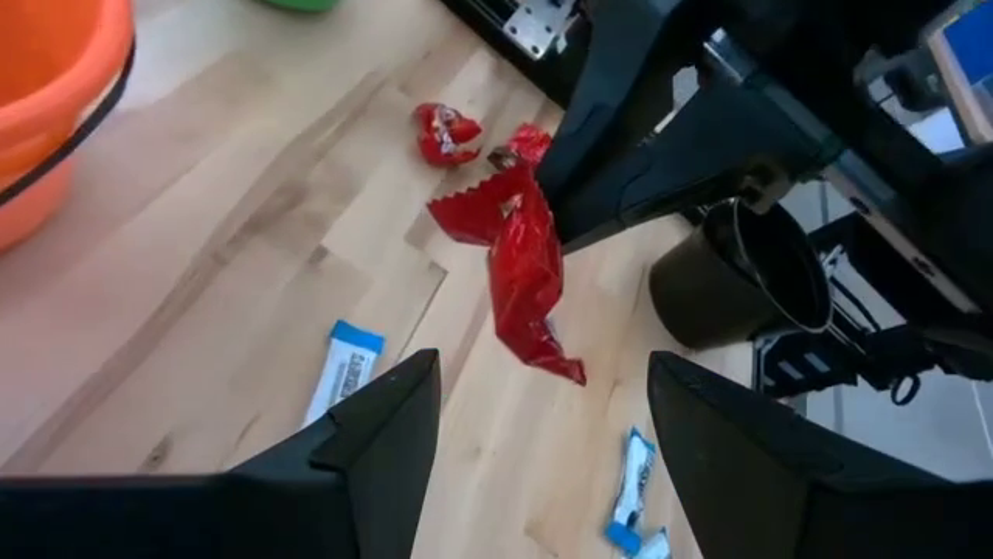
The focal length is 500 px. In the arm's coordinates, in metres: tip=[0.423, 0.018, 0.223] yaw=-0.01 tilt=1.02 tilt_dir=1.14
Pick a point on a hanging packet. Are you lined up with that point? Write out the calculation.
Hanging packet: at (520, 272)
Spot straight below the gripper: (292, 497)
Error right in the image: about -0.004 m
Error up in the image: about 0.026 m
Image right, in the arm's axes = (cos(yaw), sin(yaw)) = (cos(-0.01), sin(-0.01)) = (1.000, -0.010)
Image up, in the arm's axes = (-sin(yaw), cos(yaw)) = (0.010, 1.000)
Move = error right * image right + error up * image up = -0.004 * (1.000, -0.010) + 0.026 * (0.010, 1.000) = (-0.004, 0.026) m
Target = tip + move = (0.423, 0.018) + (-0.004, 0.026) = (0.419, 0.044) m
Distance to move = sqrt((-0.004)^2 + 0.026^2) = 0.026 m
Lined up (within 0.02 m)? 0.026 >= 0.02, so no
